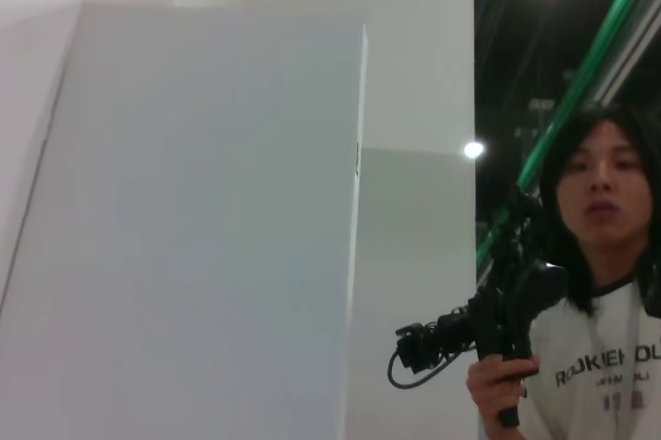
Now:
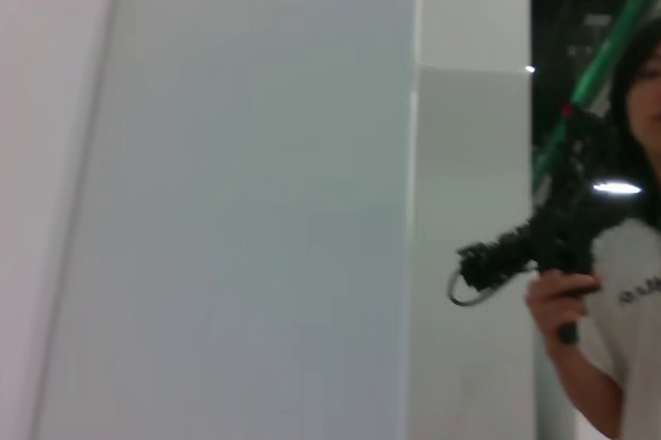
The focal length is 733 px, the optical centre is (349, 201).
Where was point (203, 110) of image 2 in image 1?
[141, 184]
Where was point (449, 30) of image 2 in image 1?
[396, 110]
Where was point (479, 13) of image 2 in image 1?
[425, 95]
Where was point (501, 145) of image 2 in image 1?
[445, 222]
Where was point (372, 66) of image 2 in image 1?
[311, 146]
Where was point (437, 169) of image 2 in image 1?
[382, 244]
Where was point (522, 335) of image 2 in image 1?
[465, 415]
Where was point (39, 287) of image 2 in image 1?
out of view
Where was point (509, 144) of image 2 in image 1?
[453, 221]
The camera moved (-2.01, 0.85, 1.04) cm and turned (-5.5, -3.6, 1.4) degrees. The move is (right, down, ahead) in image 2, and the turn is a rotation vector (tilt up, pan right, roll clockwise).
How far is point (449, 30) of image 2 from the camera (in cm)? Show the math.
Match in image 1: (396, 110)
Lens distortion: small
With the camera's turn undone = (396, 110) rotated by (5.5, 3.6, -1.4) degrees = (441, 35)
Disparity in x = 441 - 449 = -8 px, too small to triangulate
Estimated depth ≈ 216.7 cm
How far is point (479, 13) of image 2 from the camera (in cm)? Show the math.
Match in image 1: (425, 95)
Lens distortion: small
With the camera's turn undone = (425, 95) rotated by (5.5, 3.6, -1.4) degrees = (470, 18)
Disparity in x = 470 - 479 = -9 px, too small to triangulate
Estimated depth ≈ 217.9 cm
